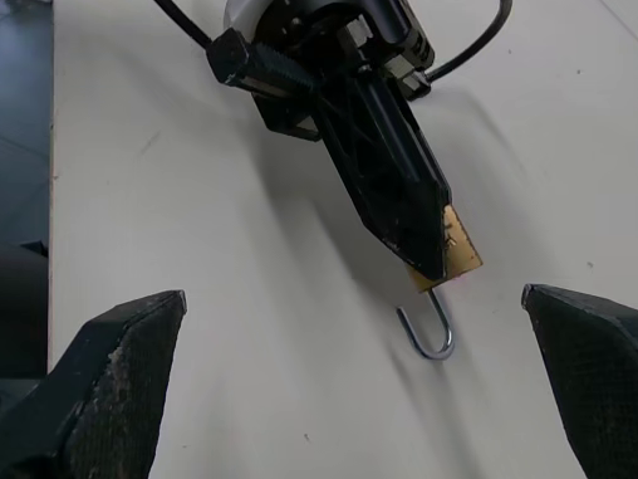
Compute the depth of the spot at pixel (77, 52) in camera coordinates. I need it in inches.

10.3 inches

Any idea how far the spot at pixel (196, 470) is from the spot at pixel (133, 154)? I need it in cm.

14.3 centimeters

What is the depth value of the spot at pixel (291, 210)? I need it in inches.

8.9 inches

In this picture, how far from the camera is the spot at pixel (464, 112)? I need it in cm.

28.1 centimeters

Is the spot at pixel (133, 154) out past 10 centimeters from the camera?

yep

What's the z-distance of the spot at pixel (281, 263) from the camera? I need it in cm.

20.9 centimeters

